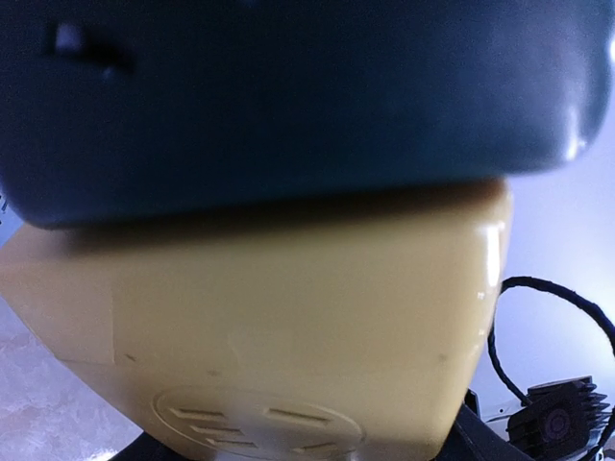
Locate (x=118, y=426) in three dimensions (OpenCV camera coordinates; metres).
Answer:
(-0.154, 0.158, 0.213)

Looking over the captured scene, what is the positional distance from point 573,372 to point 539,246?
32.6 centimetres

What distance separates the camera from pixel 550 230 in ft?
2.072

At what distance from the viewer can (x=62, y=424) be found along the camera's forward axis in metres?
0.172

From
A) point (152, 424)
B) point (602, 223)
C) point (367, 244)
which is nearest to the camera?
point (367, 244)

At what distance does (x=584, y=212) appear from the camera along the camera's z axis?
59.4cm

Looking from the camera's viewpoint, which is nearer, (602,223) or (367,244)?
(367,244)

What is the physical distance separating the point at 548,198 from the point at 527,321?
0.284 metres

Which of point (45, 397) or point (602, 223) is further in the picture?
point (602, 223)

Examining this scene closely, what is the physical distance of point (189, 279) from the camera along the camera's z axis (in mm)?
33

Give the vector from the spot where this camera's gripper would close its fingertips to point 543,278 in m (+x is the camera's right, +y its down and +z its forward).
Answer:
(0.529, 0.055, 0.542)

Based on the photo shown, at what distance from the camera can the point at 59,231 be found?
0.129 feet

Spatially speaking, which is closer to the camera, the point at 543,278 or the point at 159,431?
the point at 159,431

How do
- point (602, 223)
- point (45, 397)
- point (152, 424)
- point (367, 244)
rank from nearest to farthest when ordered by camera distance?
point (367, 244) < point (152, 424) < point (45, 397) < point (602, 223)

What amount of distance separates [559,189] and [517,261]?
196 mm

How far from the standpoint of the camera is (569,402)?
107 millimetres

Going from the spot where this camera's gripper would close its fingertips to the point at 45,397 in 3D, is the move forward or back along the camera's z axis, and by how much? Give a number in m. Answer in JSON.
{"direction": "forward", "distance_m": 0.073}

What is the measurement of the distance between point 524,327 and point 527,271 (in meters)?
0.129

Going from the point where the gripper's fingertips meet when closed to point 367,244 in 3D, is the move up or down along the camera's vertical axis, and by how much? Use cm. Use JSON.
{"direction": "up", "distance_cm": 4.9}

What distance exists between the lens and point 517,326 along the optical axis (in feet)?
2.150

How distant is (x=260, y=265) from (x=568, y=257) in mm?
829

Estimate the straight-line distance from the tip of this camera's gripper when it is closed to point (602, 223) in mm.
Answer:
827

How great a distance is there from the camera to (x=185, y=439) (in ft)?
0.183

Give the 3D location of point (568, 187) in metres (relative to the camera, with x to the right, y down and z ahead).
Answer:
(0.592, -0.099, 0.612)

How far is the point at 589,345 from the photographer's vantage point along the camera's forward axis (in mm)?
573

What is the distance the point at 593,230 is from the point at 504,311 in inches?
11.36

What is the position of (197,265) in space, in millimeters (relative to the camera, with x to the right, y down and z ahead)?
(-11, 3, 32)
